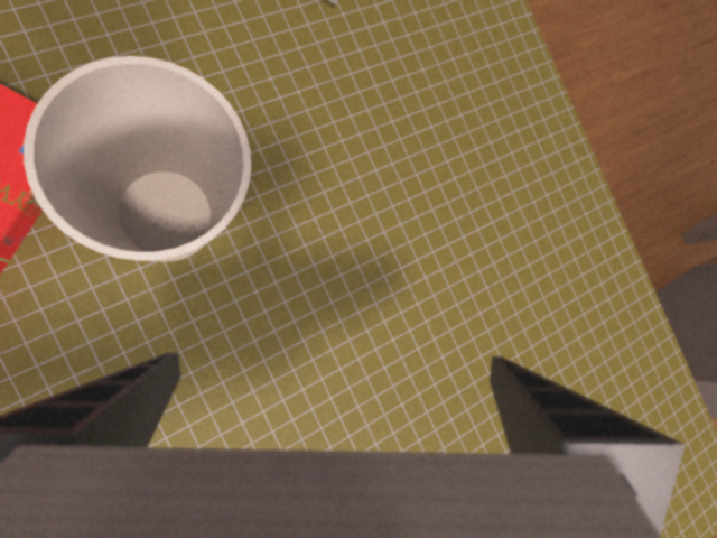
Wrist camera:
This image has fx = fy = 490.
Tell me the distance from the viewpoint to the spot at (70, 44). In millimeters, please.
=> Around 285 millimeters
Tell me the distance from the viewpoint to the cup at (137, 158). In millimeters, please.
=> Around 263 millimeters
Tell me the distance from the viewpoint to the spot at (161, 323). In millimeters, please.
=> Around 285 millimeters
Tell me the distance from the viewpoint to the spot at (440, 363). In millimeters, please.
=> Around 335 millimeters
